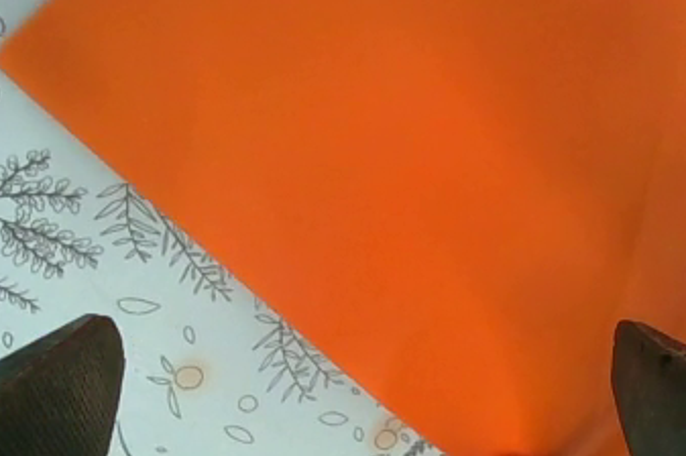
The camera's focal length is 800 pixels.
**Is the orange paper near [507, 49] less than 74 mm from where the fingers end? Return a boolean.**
False

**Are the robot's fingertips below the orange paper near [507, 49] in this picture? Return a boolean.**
True

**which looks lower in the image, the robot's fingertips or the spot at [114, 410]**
The spot at [114, 410]

